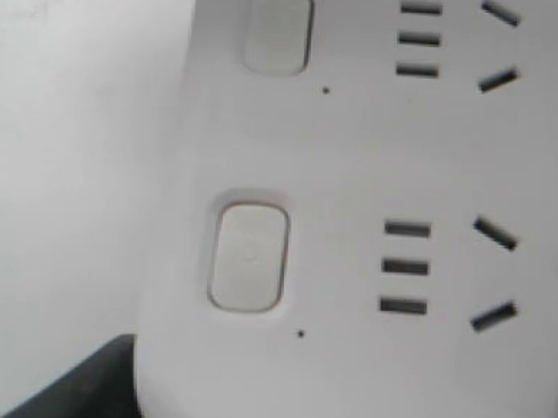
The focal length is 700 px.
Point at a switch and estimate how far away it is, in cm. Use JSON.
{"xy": [249, 258], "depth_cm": 10.1}
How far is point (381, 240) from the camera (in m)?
0.102
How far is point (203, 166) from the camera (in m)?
0.105
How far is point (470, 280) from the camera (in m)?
0.101
